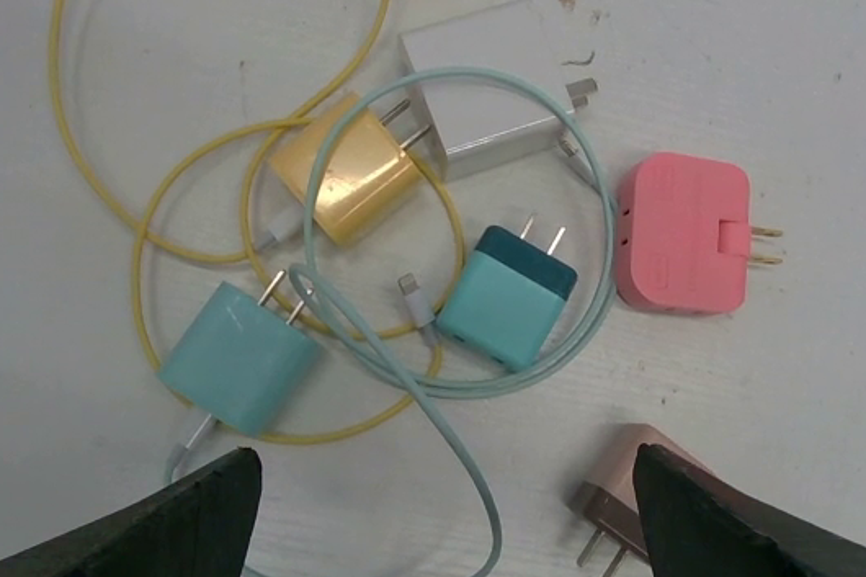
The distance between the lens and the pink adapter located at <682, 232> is 262 mm.
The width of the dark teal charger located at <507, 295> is 40 mm.
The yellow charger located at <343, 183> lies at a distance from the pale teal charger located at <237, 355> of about 72 mm.
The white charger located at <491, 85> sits 243 mm from the camera.
